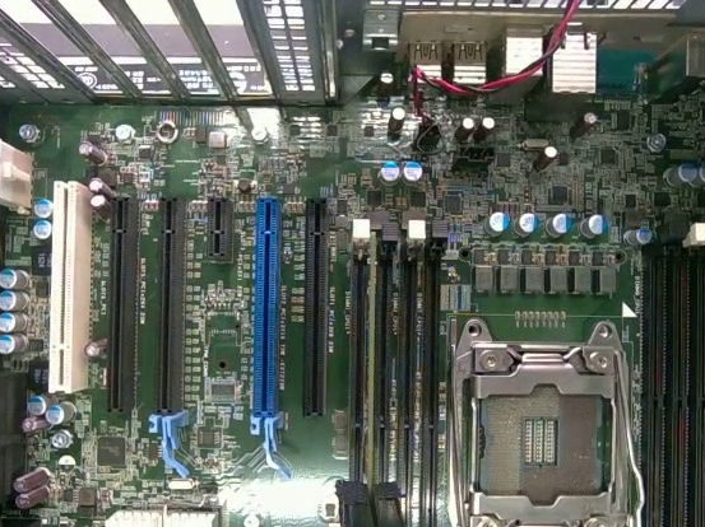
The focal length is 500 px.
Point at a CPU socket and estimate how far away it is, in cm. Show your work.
Location: (542, 461)
Opposite edges: (448, 439), (633, 442)
Span in pixels = sqrt((633 - 448)^2 + (442 - 439)^2) = 185 px
Real span: about 7.7 cm
Depth = focal length * real span / span in pixels = 500 * 7.7 / 185 = 20.8 cm
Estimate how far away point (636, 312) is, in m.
0.215
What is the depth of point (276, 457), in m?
0.211
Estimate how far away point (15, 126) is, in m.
0.217
